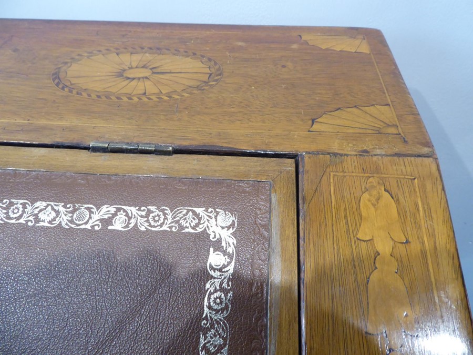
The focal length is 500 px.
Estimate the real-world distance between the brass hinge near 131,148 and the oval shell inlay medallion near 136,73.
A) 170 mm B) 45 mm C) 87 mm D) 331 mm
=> C) 87 mm
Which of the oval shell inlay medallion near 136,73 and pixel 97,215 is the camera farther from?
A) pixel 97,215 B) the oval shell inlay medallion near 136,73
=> B) the oval shell inlay medallion near 136,73
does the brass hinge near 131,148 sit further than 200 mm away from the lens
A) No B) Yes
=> B) Yes
